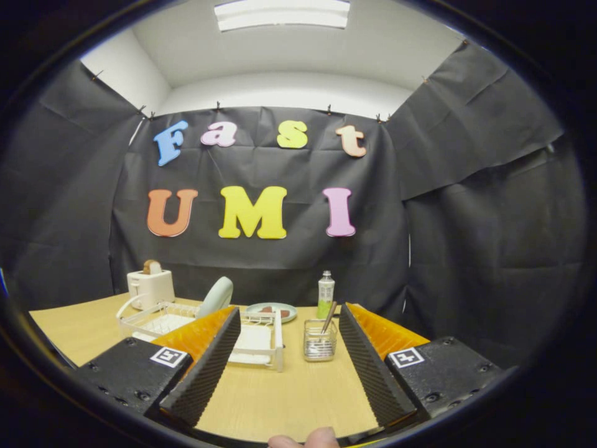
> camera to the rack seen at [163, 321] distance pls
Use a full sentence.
From the lens, the rack seen at [163, 321] is about 17.5 inches away.
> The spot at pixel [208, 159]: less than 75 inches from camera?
yep
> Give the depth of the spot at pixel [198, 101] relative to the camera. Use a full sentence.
The estimated depth of the spot at pixel [198, 101] from the camera is 46.2 inches.
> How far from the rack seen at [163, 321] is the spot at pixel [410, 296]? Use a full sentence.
The real-world distance between the spot at pixel [410, 296] and the rack seen at [163, 321] is approximately 46.8 inches.
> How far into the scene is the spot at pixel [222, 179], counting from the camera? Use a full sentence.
From the viewpoint of this photo, the spot at pixel [222, 179] is 40.3 inches away.
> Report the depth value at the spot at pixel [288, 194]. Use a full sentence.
The camera sees the spot at pixel [288, 194] at a depth of 42.5 inches.
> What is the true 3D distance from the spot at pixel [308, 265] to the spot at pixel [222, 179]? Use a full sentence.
Measured point to point, the spot at pixel [308, 265] and the spot at pixel [222, 179] are 27.7 inches apart.
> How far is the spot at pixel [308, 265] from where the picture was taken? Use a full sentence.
The spot at pixel [308, 265] appears at a camera distance of 39.5 inches.
